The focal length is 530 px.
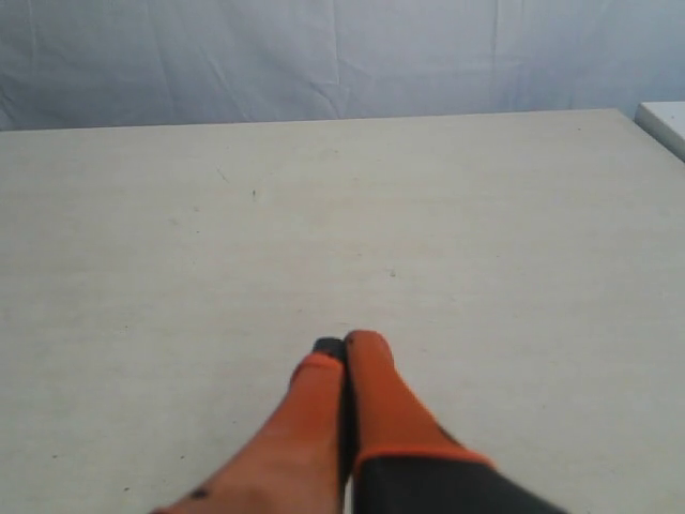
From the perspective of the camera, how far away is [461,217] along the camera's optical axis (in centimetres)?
46.8

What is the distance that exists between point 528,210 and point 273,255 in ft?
0.754

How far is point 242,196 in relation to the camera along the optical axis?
513 millimetres

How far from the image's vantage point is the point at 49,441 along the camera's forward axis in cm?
30.3

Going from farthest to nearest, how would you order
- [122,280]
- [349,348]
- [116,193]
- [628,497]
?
[116,193] > [122,280] > [628,497] > [349,348]

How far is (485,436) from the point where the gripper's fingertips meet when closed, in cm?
20.7

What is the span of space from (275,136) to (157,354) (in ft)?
1.108

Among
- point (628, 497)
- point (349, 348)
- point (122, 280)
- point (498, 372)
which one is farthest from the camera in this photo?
point (122, 280)

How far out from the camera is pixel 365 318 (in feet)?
1.220

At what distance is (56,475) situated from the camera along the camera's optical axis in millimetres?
286

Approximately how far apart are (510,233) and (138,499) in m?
0.330

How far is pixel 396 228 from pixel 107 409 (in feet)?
0.850

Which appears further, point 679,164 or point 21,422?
point 679,164

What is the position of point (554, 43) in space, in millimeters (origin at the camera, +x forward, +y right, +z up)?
(668, 268, 239)

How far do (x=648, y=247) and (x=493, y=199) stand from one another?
0.130 meters

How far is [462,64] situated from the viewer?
2.249 ft

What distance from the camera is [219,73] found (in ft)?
2.309

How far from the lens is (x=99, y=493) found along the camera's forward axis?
277 millimetres

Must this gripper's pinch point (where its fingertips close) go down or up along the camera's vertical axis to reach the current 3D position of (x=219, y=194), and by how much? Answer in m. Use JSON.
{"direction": "up", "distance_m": 0.073}

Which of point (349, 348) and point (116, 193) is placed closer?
point (349, 348)

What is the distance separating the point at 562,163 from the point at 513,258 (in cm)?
17.6

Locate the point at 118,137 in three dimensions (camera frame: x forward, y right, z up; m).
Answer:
(0.634, -0.266, 0.115)

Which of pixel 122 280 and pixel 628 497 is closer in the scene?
pixel 628 497

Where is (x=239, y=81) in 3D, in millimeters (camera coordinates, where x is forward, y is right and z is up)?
(710, -137, 204)

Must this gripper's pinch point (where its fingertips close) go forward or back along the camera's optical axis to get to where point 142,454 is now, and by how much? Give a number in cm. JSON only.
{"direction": "forward", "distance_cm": 17.4}

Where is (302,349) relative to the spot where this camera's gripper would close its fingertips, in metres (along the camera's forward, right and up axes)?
(0.231, -0.027, -0.043)

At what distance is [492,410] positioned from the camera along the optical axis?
30.8 cm
